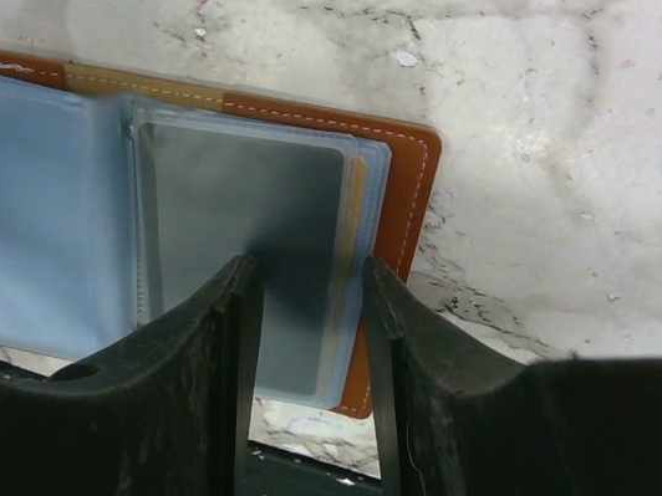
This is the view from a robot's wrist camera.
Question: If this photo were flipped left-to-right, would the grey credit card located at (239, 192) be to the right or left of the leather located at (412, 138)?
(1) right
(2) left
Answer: 1

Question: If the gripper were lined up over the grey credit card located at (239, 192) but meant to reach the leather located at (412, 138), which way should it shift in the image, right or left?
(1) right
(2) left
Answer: 1

